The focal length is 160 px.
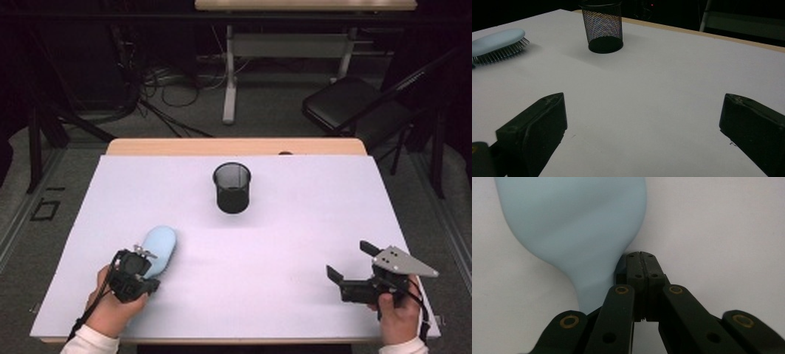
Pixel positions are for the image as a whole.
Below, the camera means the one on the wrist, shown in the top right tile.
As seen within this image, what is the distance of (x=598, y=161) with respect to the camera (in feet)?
0.56

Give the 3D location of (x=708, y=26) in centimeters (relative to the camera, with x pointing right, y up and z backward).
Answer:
(77.8, 59.3, -154.4)

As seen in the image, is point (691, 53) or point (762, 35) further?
point (762, 35)

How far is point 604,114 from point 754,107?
0.577 feet

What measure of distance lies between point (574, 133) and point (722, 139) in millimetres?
178

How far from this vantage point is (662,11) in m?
1.80

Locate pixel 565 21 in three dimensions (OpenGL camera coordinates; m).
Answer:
(-0.208, 0.220, -0.528)

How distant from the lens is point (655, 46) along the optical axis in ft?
1.22

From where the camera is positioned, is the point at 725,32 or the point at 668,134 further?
the point at 725,32

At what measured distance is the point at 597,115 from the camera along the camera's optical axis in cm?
22.0

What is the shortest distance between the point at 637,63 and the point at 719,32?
5.579 ft

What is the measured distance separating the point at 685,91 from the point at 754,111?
18.7 cm

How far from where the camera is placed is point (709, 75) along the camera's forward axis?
0.926 feet

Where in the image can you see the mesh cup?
(603,25)

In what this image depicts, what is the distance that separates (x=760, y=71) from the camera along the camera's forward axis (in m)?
0.29

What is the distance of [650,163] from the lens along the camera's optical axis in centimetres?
16.8

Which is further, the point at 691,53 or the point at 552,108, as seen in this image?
the point at 691,53

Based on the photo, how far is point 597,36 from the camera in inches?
13.02
